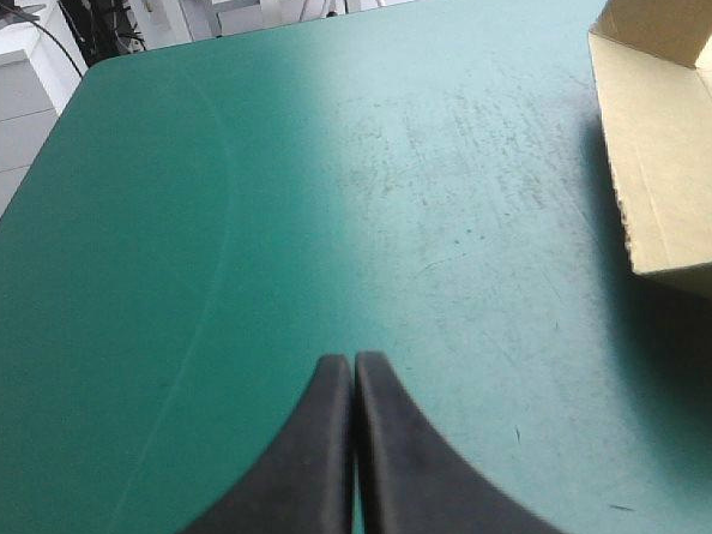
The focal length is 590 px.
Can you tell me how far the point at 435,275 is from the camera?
37.5cm

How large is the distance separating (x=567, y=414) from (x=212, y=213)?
290mm

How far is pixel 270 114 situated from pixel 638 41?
1.032ft

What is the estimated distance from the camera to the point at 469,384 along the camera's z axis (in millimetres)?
314

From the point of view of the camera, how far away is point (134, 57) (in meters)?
0.71

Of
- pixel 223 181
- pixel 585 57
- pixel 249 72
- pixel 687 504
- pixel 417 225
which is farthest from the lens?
pixel 249 72

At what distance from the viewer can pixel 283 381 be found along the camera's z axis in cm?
33.4

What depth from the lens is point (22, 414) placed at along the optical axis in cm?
34.3

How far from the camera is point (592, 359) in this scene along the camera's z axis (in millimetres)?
315

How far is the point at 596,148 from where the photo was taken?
1.459 feet

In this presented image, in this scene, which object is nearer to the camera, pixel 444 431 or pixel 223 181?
pixel 444 431

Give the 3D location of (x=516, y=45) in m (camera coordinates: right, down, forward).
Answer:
(0.158, -0.220, 0.586)

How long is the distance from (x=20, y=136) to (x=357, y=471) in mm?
1701

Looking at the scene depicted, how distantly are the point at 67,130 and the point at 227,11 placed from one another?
8.718 ft

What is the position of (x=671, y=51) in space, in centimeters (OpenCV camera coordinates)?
(23.6, -16.2, 44.7)

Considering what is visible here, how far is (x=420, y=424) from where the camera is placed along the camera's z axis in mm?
89

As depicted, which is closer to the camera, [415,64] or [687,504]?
[687,504]

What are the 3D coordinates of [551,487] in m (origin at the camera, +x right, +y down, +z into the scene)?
(0.087, 0.098, 0.271)

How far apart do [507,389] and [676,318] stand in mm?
102

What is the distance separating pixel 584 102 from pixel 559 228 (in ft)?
0.53

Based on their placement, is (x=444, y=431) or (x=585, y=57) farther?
(x=585, y=57)

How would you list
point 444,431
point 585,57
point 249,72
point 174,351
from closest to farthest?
point 444,431 → point 174,351 → point 585,57 → point 249,72

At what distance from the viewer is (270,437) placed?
0.31 meters
